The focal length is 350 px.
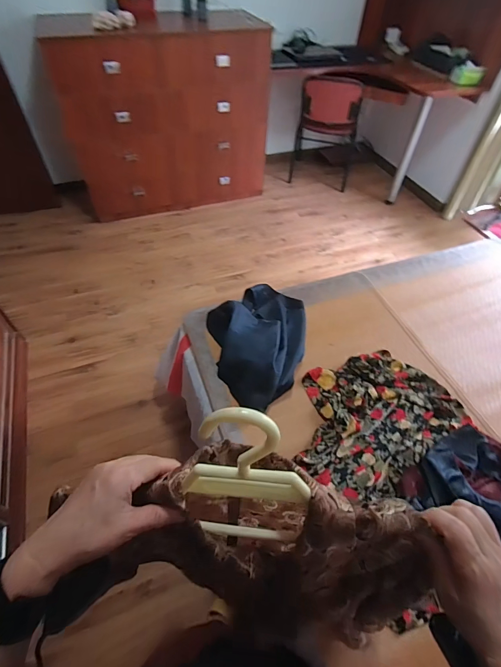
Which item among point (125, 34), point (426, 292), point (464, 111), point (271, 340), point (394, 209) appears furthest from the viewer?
point (394, 209)

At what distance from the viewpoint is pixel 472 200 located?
93.61 inches

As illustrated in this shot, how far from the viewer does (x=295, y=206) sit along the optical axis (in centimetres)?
248.8

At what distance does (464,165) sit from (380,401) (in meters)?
1.992

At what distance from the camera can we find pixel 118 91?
1799mm

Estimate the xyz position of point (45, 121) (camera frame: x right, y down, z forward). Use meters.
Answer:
(-1.110, -1.148, 1.871)

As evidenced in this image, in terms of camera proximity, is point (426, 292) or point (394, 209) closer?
point (426, 292)

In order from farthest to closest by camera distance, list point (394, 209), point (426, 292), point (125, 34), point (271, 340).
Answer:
point (394, 209) > point (125, 34) > point (426, 292) > point (271, 340)

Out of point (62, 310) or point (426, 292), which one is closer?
point (426, 292)

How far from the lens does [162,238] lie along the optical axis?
226.5 cm

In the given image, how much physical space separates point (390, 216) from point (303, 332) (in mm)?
1859

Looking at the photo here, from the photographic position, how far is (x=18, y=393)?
1465 mm

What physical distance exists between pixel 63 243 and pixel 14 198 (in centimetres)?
42.2

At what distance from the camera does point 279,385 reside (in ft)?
3.193

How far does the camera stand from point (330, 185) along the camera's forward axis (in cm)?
256.7

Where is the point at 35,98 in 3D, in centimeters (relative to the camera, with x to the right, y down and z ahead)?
(-112.5, -122.9, 180.6)

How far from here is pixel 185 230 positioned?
228.9 centimetres

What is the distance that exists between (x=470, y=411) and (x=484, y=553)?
0.880 metres

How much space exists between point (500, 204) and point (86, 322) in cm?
264.0

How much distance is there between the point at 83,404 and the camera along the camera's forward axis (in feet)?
4.881

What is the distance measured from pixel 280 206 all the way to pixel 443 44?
1.241 meters

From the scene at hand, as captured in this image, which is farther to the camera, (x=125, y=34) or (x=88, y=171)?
(x=88, y=171)

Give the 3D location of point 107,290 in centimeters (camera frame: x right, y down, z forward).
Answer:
(-80.9, -24.6, 195.4)
